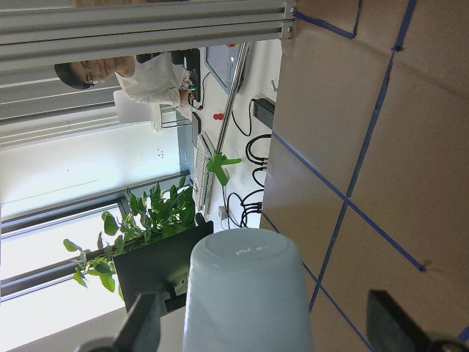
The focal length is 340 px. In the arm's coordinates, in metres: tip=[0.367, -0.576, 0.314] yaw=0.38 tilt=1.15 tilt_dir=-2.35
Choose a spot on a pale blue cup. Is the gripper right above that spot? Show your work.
Pale blue cup: pixel (242, 293)
Going straight down, the gripper lands at: (261, 298)
Gap right in the image ≈ 0.004 m
Gap up in the image ≈ 0.012 m
Image right, in the arm's axes = (cos(yaw), sin(yaw)) = (cos(0.38), sin(0.38)) = (0.929, 0.371)
Image up, in the arm's axes = (-sin(yaw), cos(yaw)) = (-0.371, 0.929)
Move = gap right · image right + gap up · image up = 0.004 · (0.929, 0.371) + 0.012 · (-0.371, 0.929) = (-0.001, 0.013) m
New position = tip + move = (0.367, -0.576) + (-0.001, 0.013) = (0.366, -0.563) m
Length of the move = √((-0.001)² + 0.013²) = 0.013 m
Lined up (within 0.02 m)? 0.013 < 0.02, so yes
